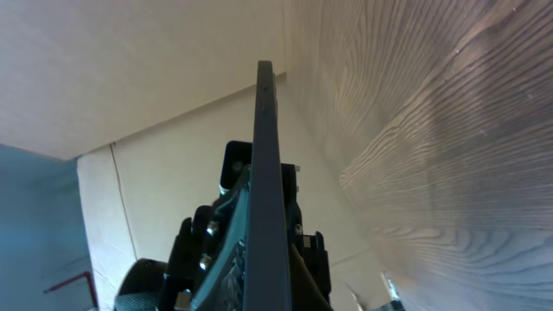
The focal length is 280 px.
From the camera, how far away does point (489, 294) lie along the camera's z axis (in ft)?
1.138

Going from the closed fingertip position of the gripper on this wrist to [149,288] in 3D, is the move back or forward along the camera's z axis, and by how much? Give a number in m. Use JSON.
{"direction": "forward", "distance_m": 0.126}

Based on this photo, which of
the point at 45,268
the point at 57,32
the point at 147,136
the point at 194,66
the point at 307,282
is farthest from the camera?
the point at 45,268

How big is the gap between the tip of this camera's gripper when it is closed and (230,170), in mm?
126

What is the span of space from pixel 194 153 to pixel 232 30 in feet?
1.420

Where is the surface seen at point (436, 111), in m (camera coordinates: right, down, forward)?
(0.170, -0.044, 0.292)

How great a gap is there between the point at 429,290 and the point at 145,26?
756 millimetres

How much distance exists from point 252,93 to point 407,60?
2.371ft

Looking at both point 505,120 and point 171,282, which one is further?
point 505,120

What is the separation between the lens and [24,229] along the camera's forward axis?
219.9cm

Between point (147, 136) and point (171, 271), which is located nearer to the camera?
point (171, 271)

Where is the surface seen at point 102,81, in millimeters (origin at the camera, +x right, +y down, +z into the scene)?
(-388, -164, 629)

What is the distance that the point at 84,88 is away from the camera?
623 millimetres

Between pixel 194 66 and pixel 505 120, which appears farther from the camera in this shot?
pixel 194 66

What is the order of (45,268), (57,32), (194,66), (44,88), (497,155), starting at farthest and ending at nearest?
(45,268) → (194,66) → (44,88) → (57,32) → (497,155)

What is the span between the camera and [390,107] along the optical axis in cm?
37.9

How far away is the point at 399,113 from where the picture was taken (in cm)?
36.4

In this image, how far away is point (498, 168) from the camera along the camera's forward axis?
0.245 metres

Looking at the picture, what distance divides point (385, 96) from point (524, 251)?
0.732 feet

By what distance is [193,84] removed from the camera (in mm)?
779

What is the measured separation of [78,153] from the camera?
855mm

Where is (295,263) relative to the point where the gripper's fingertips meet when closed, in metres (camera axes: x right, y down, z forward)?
(0.006, -0.006, -0.020)

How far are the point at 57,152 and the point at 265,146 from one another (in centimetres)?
94.8

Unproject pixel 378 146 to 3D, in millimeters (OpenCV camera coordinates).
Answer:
(177, -13, 476)

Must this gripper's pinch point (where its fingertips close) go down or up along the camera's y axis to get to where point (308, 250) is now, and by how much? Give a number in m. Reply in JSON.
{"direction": "down", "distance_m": 0.031}

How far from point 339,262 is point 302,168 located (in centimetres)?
31.1

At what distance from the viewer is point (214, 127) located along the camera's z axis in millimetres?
954
